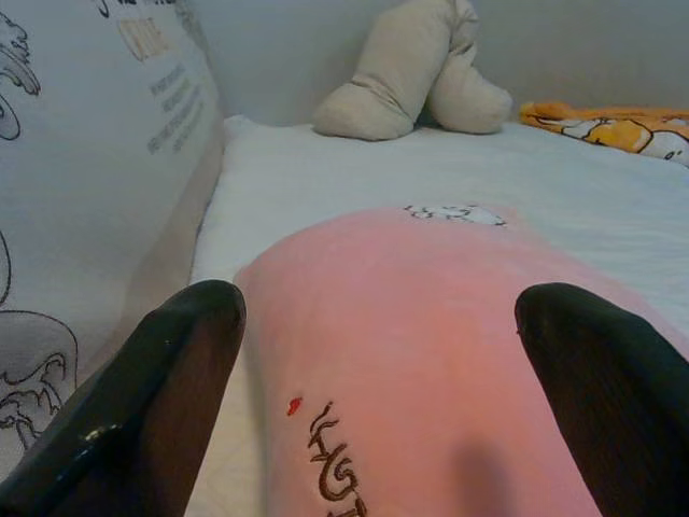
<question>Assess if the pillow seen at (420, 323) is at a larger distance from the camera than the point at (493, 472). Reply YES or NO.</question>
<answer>YES</answer>
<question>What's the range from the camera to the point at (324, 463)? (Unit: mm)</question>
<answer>155 mm</answer>
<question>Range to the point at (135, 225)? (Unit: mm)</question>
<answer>333 mm</answer>
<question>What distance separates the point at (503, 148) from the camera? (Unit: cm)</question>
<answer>97.2 cm</answer>
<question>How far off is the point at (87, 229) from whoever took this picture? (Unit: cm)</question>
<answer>26.6 cm</answer>
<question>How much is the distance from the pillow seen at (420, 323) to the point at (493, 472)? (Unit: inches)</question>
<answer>2.8 in</answer>
